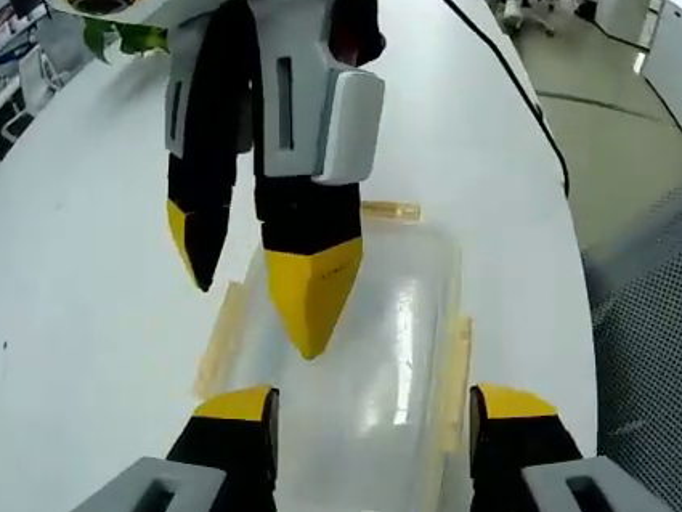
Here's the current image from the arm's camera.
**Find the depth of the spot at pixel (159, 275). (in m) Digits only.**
0.272

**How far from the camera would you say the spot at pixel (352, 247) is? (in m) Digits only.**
0.114

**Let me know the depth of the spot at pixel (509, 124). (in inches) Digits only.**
12.2

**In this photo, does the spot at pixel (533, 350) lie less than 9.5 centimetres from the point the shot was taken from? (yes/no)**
No

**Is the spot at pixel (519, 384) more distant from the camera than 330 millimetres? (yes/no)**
No

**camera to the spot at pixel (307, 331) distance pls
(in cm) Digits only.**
11.9

